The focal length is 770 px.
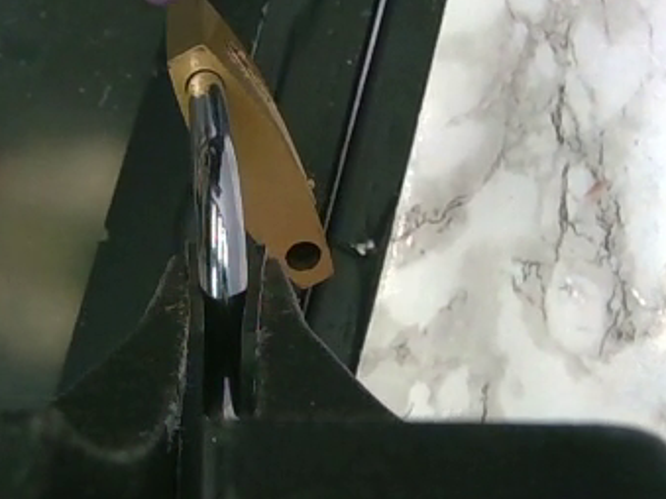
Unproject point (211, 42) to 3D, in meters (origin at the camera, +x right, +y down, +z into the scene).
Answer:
(-0.026, -0.044, 0.158)

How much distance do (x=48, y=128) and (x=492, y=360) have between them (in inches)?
11.44

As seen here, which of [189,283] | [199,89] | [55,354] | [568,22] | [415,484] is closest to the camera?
[415,484]

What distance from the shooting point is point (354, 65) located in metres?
0.418

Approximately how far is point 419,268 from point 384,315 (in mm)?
29

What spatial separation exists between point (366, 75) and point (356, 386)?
13.58 inches

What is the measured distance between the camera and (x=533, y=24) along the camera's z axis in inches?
15.58

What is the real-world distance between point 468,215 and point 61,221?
0.233 meters

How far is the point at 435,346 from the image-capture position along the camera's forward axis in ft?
1.252

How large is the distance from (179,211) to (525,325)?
0.624 feet

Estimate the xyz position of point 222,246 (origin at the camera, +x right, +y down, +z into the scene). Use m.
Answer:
(-0.018, -0.001, 0.123)

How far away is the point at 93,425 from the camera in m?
0.074

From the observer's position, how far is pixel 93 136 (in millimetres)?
448

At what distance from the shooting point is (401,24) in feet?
1.367

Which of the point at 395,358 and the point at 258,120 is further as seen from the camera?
the point at 395,358

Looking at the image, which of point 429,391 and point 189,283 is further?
point 429,391

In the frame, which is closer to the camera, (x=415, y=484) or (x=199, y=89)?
(x=415, y=484)

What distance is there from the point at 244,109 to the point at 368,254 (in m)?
0.242

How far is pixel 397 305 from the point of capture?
389mm

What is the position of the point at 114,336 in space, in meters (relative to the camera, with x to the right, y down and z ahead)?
(-0.120, 0.048, 0.422)

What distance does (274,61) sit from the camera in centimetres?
42.7

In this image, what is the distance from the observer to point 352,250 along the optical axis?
0.402 meters

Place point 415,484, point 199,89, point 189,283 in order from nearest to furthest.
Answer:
point 415,484
point 189,283
point 199,89
